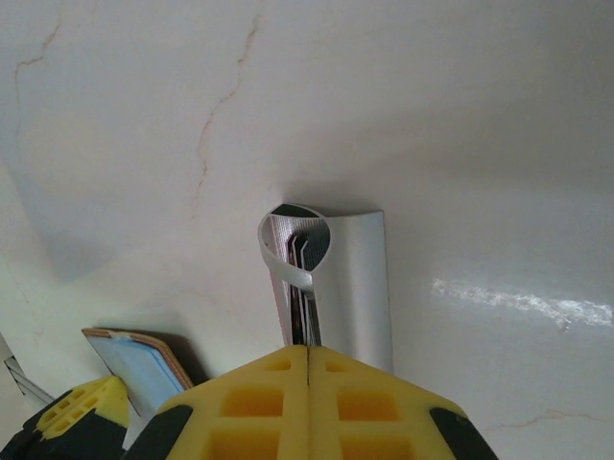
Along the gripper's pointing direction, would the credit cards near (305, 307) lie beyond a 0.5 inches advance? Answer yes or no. yes
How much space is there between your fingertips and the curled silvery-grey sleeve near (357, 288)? 4.5 centimetres
